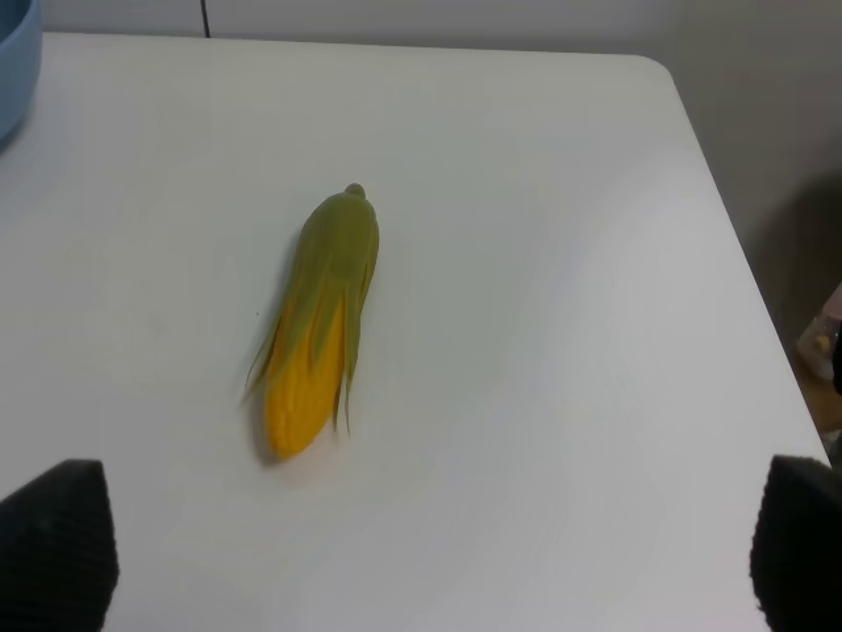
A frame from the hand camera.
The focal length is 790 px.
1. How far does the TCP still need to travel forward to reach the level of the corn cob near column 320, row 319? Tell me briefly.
289 millimeters ahead.
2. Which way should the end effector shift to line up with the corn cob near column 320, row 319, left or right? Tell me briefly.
Left!
